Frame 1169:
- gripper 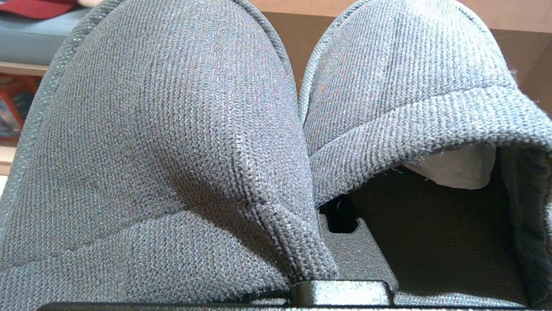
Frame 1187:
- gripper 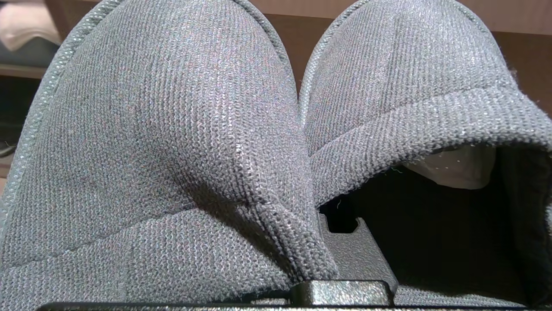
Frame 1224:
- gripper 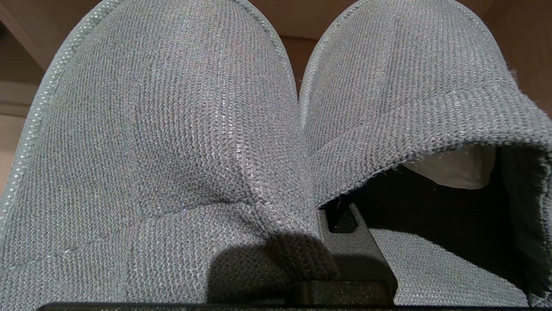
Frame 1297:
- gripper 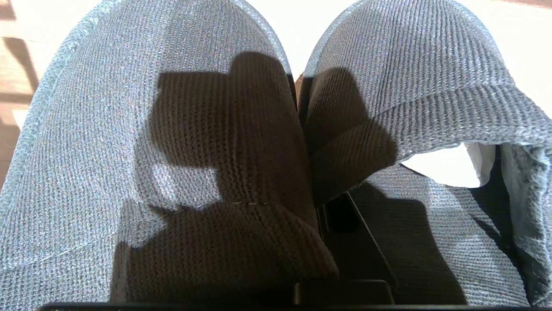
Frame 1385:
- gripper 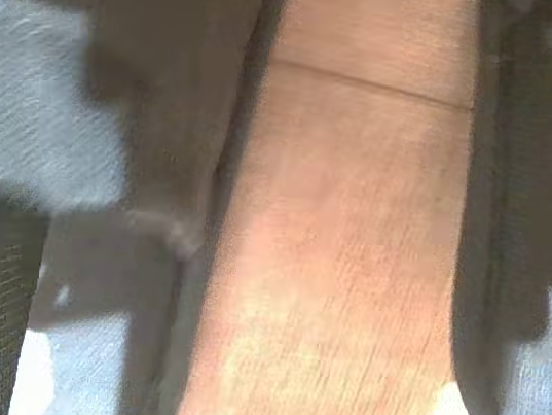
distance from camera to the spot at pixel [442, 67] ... 16 centimeters.
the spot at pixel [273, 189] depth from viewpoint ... 17 centimeters.
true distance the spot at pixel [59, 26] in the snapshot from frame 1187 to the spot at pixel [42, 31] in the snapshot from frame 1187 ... 10 centimeters.
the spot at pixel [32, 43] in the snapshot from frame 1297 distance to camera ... 39 centimeters.
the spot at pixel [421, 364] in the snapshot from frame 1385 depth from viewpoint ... 18 centimeters.
